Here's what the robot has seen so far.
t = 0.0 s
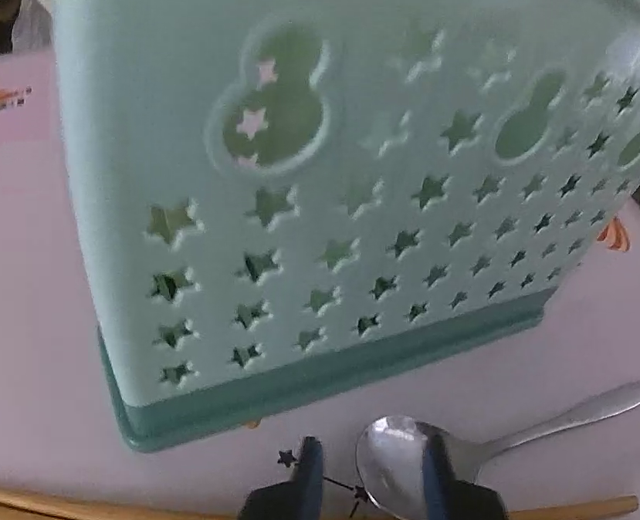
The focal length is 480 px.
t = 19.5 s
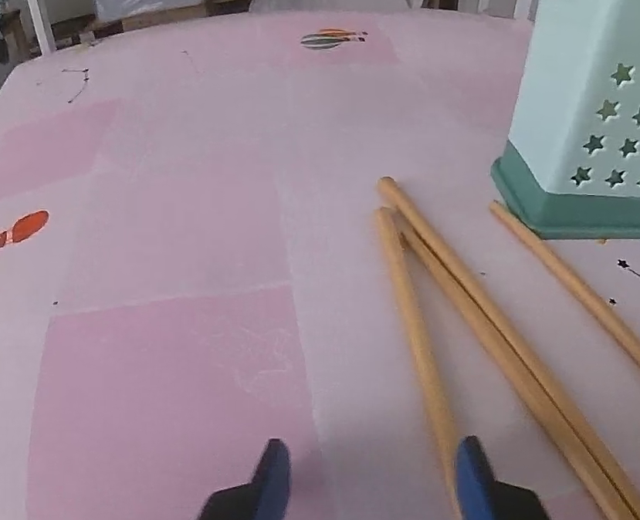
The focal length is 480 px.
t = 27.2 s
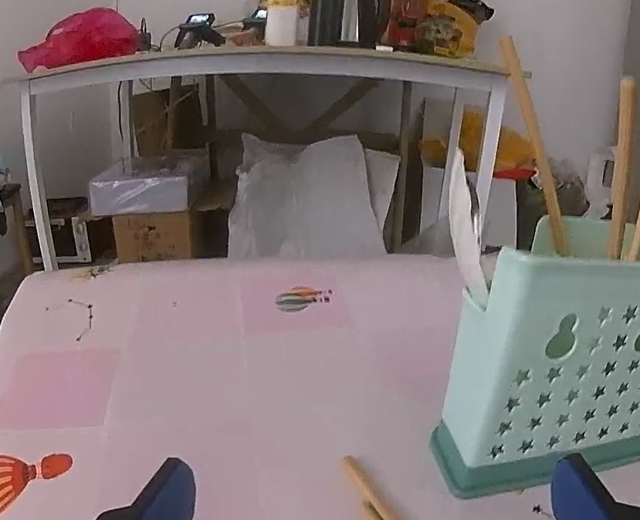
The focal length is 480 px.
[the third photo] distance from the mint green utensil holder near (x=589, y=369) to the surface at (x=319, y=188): 1328 mm.
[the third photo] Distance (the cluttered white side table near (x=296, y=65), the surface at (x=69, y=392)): 775 mm.
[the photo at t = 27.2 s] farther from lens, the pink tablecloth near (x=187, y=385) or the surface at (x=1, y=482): The pink tablecloth near (x=187, y=385).
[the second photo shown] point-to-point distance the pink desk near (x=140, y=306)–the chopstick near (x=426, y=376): 108 mm.
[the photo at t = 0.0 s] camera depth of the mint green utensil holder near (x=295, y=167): 89 mm.
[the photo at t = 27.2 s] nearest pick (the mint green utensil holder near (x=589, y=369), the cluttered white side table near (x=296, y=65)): The mint green utensil holder.
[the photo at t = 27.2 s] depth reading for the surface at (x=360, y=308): 422 mm.
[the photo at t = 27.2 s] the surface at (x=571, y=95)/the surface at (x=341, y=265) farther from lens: The surface at (x=571, y=95).
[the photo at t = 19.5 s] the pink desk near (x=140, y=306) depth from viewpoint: 171 mm.
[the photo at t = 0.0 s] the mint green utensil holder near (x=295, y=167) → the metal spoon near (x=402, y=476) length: 101 mm.
